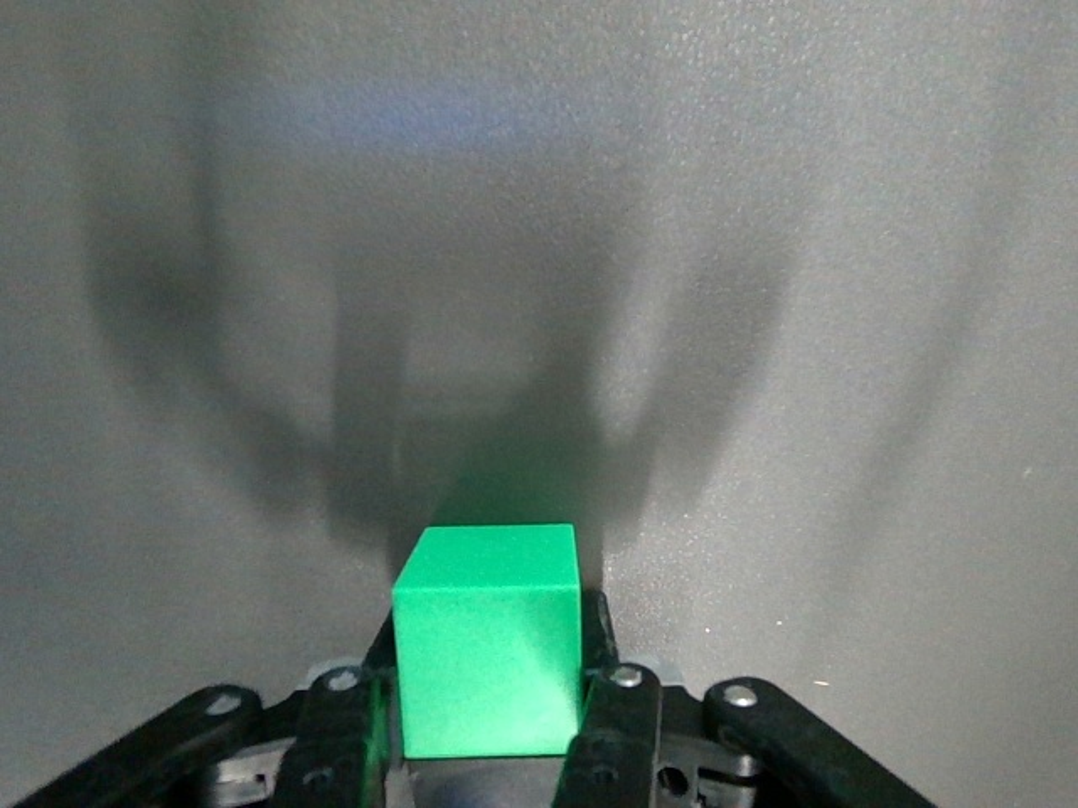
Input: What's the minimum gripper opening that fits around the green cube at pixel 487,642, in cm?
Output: Around 3.5 centimeters.
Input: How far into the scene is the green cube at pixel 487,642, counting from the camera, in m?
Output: Around 0.123 meters.
